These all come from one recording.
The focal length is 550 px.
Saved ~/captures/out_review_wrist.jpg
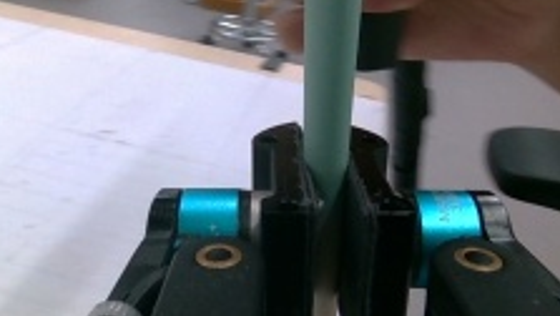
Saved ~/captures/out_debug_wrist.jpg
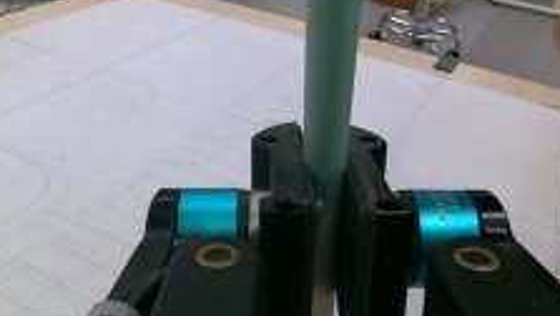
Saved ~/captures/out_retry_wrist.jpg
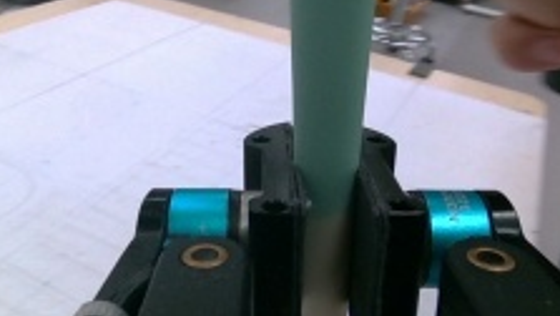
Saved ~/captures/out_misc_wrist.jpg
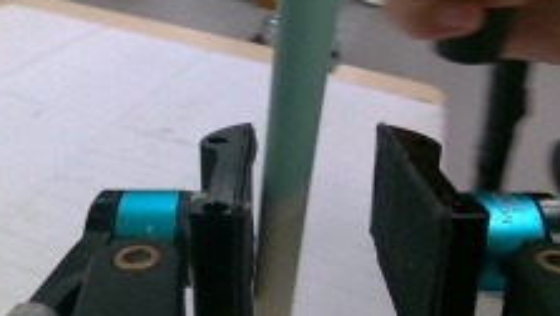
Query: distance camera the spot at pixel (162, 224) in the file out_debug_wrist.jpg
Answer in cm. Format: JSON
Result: {"estimate_cm": 8.5}
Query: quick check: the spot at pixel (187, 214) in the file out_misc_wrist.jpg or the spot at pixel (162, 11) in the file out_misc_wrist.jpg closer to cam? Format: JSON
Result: {"estimate": "spot at pixel (187, 214) in the file out_misc_wrist.jpg"}
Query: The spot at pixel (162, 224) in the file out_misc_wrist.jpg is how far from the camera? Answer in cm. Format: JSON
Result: {"estimate_cm": 8.1}
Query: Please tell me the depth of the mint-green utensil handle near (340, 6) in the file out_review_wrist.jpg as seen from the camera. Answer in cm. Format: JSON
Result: {"estimate_cm": 7.8}
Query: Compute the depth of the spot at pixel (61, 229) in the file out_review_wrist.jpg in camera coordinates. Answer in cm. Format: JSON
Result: {"estimate_cm": 30.5}
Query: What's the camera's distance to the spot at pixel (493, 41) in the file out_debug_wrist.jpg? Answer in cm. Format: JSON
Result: {"estimate_cm": 257.2}
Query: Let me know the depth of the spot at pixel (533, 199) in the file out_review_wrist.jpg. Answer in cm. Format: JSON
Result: {"estimate_cm": 35.9}
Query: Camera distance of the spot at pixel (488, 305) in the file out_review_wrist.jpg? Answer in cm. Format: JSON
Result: {"estimate_cm": 6.4}
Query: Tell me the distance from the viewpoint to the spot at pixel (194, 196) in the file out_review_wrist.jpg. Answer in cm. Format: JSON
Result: {"estimate_cm": 8.4}
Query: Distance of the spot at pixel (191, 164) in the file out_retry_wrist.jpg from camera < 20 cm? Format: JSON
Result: {"estimate": false}
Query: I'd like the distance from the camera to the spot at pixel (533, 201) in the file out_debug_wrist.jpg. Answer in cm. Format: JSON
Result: {"estimate_cm": 36.6}
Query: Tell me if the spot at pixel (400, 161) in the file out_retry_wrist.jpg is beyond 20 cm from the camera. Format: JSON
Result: {"estimate": true}
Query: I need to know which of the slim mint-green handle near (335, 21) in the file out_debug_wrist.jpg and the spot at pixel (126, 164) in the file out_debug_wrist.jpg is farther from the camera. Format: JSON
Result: {"estimate": "spot at pixel (126, 164) in the file out_debug_wrist.jpg"}
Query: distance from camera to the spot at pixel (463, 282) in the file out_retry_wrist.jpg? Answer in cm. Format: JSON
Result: {"estimate_cm": 6.7}
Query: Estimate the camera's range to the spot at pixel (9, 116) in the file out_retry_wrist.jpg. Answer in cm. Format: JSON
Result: {"estimate_cm": 39.5}
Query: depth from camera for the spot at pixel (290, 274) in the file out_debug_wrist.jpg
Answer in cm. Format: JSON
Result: {"estimate_cm": 8.2}
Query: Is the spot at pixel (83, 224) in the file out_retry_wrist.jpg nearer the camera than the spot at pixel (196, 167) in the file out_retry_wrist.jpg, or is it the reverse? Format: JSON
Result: {"estimate": "spot at pixel (83, 224) in the file out_retry_wrist.jpg"}
